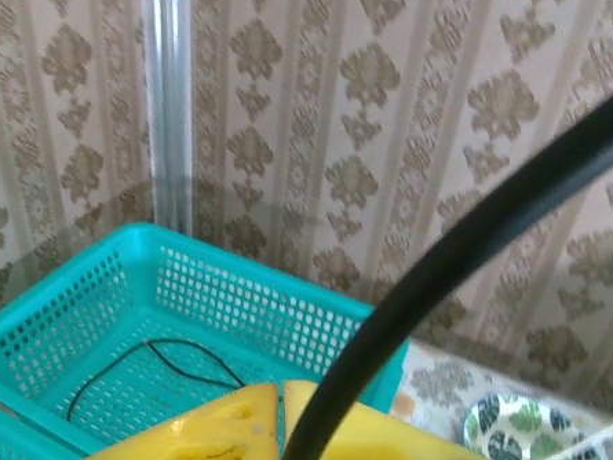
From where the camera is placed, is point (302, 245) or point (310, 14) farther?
point (302, 245)

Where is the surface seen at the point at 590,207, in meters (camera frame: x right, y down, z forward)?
(0.287, -0.023, 0.560)

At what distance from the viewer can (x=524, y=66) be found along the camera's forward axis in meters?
0.521

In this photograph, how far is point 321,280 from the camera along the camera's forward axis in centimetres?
76.1

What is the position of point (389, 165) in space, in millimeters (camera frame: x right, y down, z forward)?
(95, -75, 630)

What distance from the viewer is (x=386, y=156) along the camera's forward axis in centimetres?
62.4

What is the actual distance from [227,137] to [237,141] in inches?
0.58

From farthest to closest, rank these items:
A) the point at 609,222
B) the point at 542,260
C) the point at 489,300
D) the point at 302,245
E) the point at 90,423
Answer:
the point at 302,245 → the point at 489,300 → the point at 542,260 → the point at 609,222 → the point at 90,423

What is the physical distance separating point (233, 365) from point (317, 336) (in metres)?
0.102

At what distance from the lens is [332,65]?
1.959 feet

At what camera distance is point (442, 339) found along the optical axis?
2.371 feet

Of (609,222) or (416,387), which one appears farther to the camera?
(416,387)

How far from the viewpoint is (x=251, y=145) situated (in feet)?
2.279

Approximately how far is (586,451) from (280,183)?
438mm

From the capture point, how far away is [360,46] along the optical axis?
0.574 m

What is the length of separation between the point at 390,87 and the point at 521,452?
1.289ft

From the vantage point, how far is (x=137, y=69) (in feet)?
2.100
